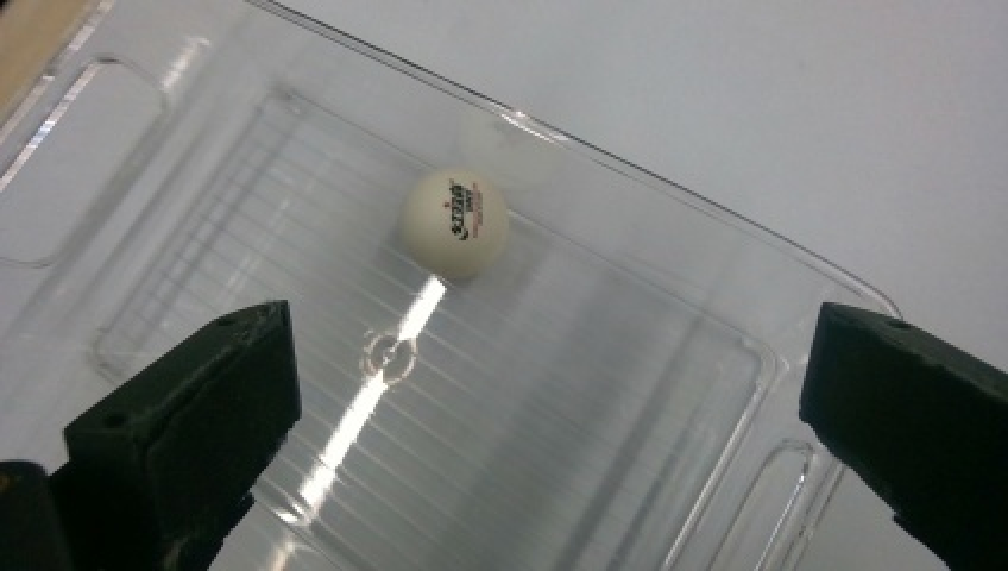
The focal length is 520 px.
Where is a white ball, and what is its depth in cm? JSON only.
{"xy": [452, 220], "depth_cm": 17.6}
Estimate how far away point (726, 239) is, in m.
0.202
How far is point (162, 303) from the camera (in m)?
0.234
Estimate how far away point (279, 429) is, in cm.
8.0
